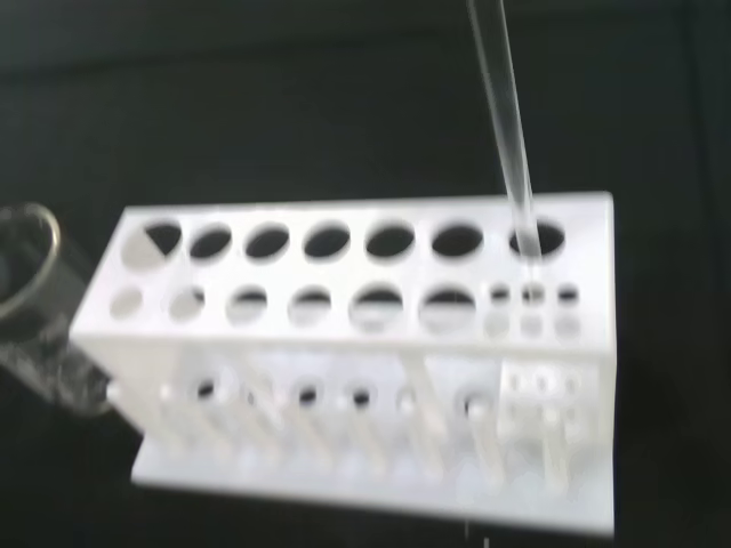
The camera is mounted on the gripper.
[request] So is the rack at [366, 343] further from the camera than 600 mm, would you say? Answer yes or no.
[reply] No
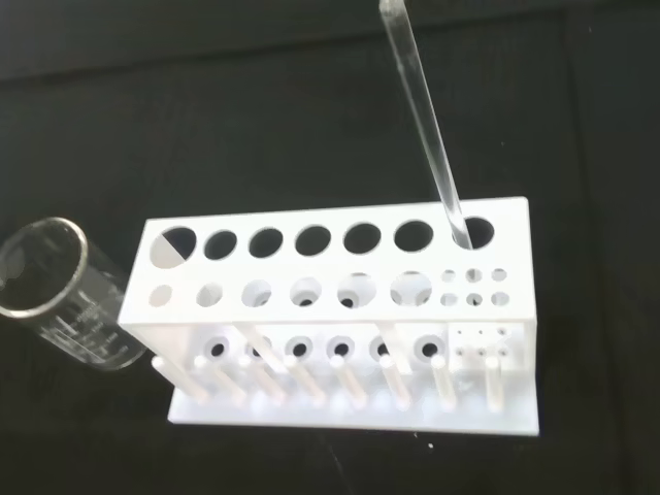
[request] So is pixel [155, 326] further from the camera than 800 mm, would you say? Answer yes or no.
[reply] No
